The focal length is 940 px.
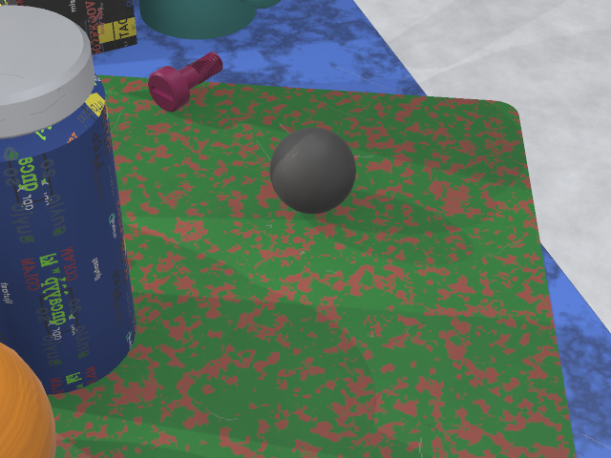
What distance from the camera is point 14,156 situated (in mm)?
280

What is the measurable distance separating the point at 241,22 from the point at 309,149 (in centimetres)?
17.5

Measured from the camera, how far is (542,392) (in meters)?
0.368

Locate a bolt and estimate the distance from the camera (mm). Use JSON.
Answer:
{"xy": [179, 83], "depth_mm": 487}

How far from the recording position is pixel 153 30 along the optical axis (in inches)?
22.16

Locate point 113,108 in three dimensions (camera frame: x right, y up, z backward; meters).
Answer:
(-0.102, 0.064, -0.501)

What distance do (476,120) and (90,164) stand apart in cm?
26.1

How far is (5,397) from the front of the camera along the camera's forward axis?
0.283m

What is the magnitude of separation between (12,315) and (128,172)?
0.150 meters

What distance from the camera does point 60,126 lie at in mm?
287

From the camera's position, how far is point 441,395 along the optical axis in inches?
14.40

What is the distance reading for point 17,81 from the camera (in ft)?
0.903

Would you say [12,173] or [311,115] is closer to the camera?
[12,173]

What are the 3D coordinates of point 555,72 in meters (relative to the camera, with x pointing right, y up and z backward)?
(0.442, 0.278, -1.671)

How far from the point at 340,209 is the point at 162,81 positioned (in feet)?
0.392

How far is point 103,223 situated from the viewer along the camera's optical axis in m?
0.320

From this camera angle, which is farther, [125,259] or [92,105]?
[125,259]

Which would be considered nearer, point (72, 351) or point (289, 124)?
point (72, 351)
